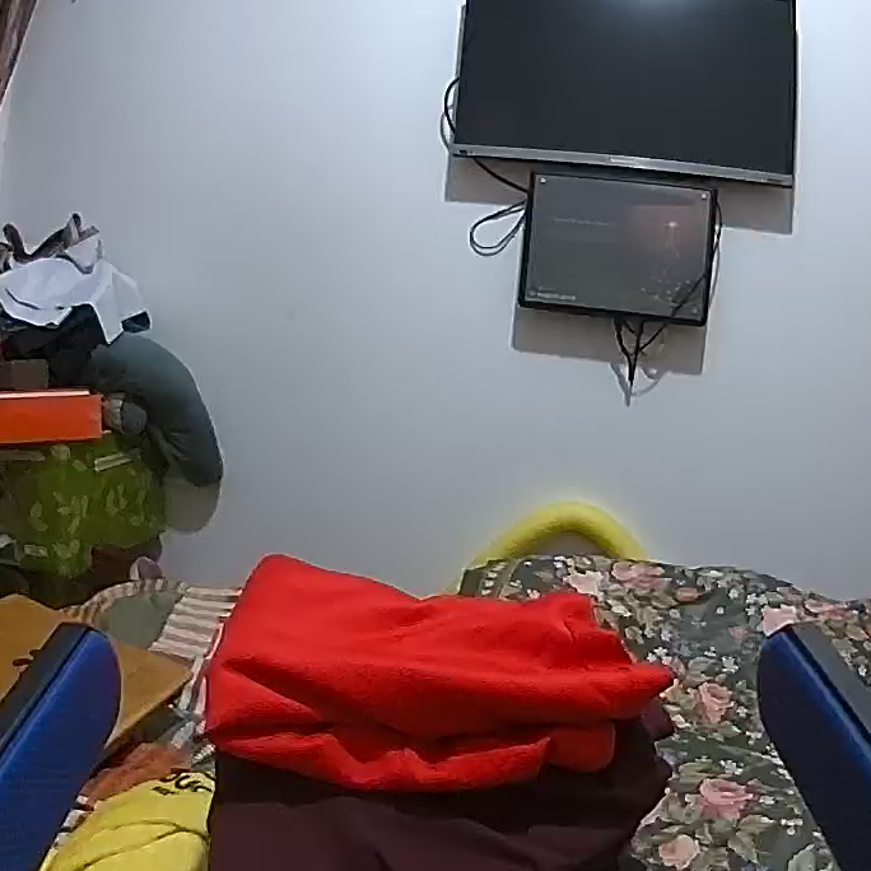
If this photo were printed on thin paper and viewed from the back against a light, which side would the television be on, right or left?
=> left
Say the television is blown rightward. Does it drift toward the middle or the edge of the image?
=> the edge
